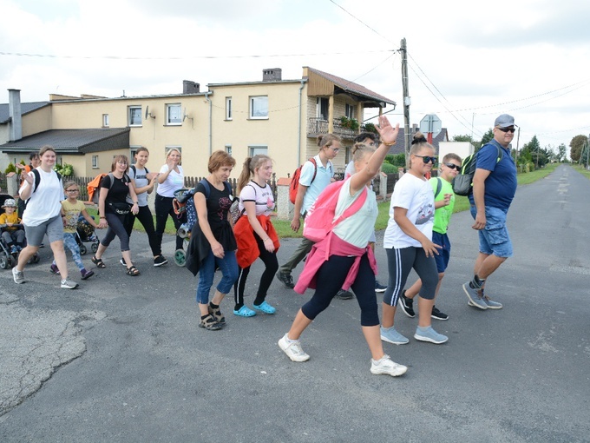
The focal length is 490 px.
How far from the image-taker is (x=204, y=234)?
15.6 feet

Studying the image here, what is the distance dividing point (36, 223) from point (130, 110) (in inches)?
1193

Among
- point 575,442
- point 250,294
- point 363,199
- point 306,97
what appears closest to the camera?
point 575,442

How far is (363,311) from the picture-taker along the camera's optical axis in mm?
3927

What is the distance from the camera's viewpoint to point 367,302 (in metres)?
3.92

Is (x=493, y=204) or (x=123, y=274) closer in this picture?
(x=493, y=204)

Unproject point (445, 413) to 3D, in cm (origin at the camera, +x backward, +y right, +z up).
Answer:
(-338, 103, -130)

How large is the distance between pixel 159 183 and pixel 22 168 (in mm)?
1889

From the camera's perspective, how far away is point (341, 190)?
384 centimetres

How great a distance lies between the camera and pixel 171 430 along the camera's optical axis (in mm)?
3129

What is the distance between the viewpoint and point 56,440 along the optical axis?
119 inches

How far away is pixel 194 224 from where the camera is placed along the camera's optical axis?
5072 mm

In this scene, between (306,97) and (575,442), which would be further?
(306,97)

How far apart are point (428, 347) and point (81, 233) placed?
19.6 feet

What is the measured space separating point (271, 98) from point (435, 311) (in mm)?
26350

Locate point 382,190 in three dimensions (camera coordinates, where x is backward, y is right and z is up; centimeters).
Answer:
(-1957, 345, 122)

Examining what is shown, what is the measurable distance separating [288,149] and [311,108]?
2858 mm

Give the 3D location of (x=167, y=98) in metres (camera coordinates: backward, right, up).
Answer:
(-32.95, -8.52, 8.18)

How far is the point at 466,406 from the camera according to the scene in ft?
11.4

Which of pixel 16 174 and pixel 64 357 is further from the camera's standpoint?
pixel 16 174

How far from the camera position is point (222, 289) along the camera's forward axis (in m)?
5.02

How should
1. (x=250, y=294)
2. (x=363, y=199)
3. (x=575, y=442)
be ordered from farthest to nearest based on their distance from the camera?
(x=250, y=294) → (x=363, y=199) → (x=575, y=442)

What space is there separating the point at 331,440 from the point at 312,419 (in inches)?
10.7
